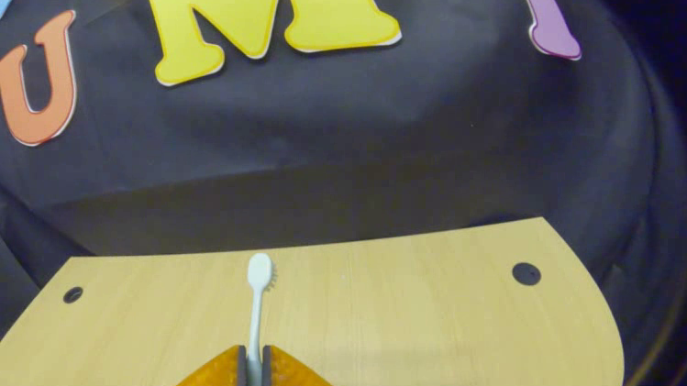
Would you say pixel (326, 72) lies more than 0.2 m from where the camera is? yes
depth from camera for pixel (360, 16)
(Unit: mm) 318 mm
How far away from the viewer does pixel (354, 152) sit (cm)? 41.6 cm
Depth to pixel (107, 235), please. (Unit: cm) 46.4 cm
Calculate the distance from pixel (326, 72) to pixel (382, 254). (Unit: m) 0.329 m
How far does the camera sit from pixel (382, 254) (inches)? 19.2 in
